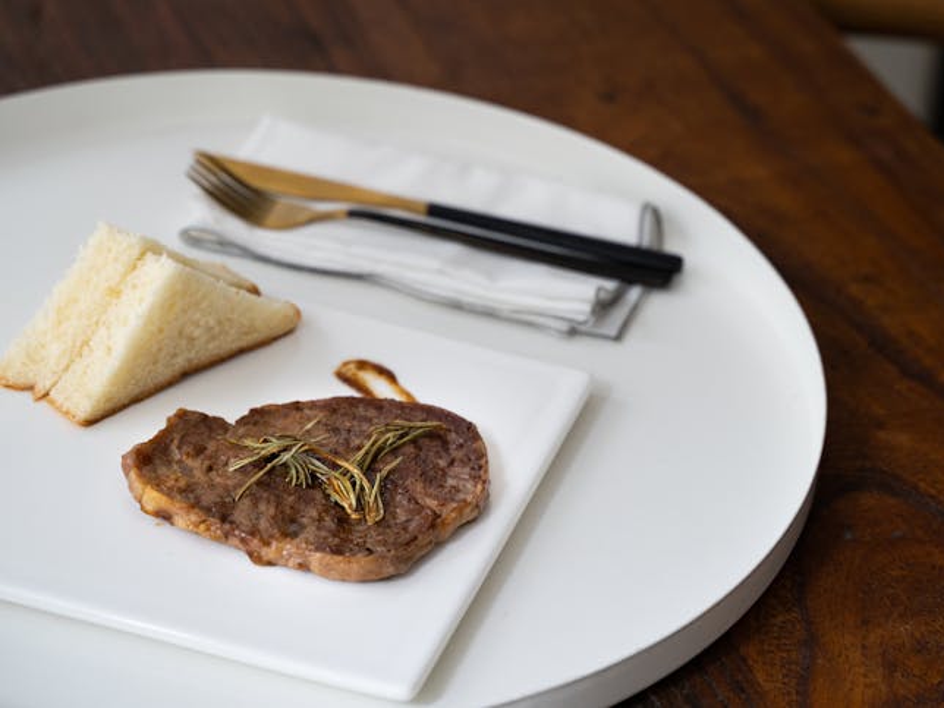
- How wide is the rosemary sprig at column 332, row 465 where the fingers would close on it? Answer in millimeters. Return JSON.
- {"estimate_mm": 29}
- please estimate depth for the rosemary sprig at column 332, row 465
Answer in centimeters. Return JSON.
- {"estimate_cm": 76}
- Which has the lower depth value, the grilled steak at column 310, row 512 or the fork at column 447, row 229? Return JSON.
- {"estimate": "grilled steak"}
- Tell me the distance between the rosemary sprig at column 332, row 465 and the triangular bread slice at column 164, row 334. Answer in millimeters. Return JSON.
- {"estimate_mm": 93}
